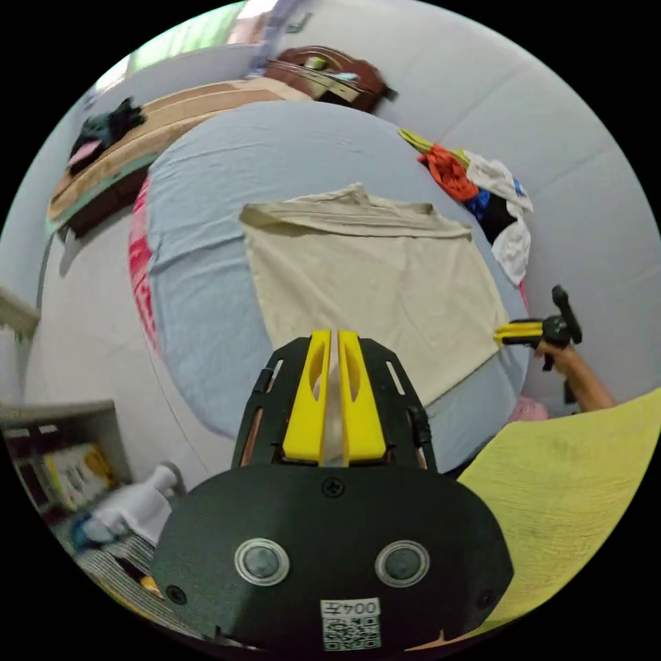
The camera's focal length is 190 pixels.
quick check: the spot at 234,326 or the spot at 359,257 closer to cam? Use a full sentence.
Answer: Comparing how far the spot at 234,326 and the spot at 359,257 are from the camera, the nearer is the spot at 234,326.
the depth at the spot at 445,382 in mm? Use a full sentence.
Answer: The camera sees the spot at 445,382 at a depth of 329 millimetres.
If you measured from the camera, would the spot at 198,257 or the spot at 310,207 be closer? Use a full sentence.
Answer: Of the spot at 198,257 and the spot at 310,207, nearest the camera position is the spot at 198,257.
